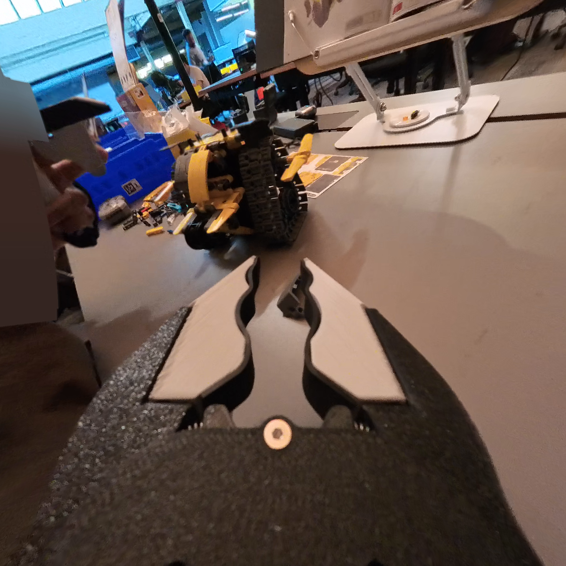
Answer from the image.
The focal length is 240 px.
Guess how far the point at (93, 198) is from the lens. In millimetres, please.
587 millimetres
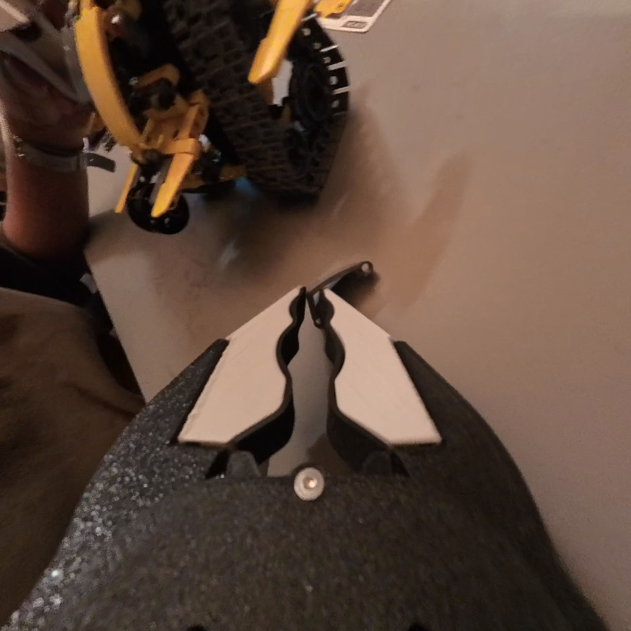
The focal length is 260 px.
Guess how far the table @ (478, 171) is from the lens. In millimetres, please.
142 millimetres
